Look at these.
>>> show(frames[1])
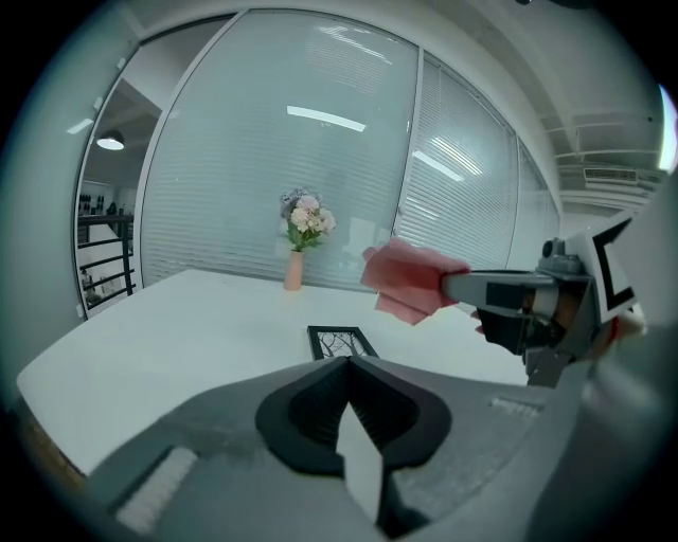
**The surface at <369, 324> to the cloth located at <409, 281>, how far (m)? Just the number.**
0.259

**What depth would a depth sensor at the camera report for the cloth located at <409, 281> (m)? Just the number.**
0.164

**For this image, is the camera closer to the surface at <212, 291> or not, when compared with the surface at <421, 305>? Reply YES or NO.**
NO

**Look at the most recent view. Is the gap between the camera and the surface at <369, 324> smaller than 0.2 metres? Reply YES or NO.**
NO

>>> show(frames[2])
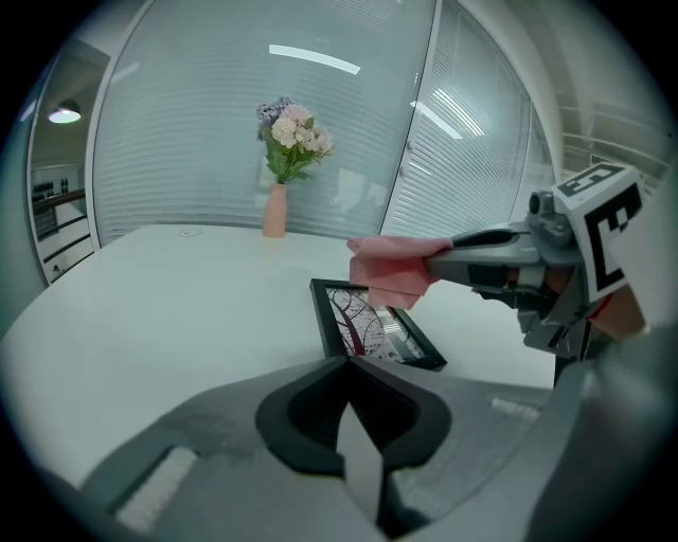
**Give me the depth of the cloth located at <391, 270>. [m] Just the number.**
0.161

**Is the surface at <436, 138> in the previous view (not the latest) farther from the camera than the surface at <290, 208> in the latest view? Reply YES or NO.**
YES

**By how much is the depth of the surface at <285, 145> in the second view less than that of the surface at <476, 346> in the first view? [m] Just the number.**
0.120

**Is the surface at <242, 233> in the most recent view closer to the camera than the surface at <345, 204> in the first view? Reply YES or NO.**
YES

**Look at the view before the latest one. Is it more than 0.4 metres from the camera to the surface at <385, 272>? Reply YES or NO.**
NO

